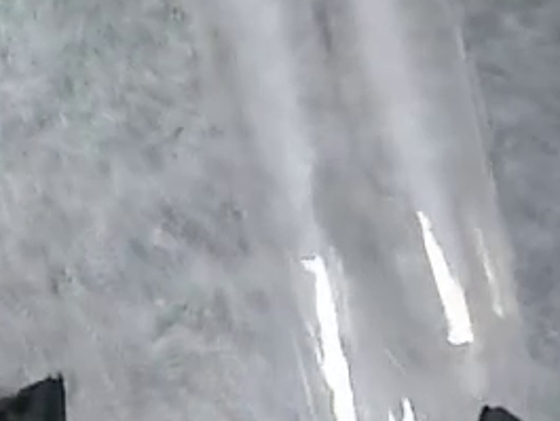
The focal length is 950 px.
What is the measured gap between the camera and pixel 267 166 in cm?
20.1

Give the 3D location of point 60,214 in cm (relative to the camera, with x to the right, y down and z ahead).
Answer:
(-5.0, 0.1, 21.3)

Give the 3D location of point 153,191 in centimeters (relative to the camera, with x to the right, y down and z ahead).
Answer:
(-2.8, -0.4, 20.7)

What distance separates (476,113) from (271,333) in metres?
0.062

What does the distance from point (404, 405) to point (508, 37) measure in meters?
0.078

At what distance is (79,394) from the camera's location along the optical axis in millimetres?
221

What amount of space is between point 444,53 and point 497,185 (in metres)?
0.028

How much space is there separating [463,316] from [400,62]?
0.053 m

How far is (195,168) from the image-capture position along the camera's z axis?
20.4 centimetres

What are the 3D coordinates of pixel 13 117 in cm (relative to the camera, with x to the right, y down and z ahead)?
(-6.0, -2.1, 21.0)

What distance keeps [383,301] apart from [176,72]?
0.213ft

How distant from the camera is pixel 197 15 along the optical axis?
19.8 centimetres

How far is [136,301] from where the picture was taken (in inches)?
8.35

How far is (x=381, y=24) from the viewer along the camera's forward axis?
192mm

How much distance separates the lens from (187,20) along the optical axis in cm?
19.9

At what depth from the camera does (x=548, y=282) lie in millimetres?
195

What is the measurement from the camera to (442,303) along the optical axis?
20.1 centimetres
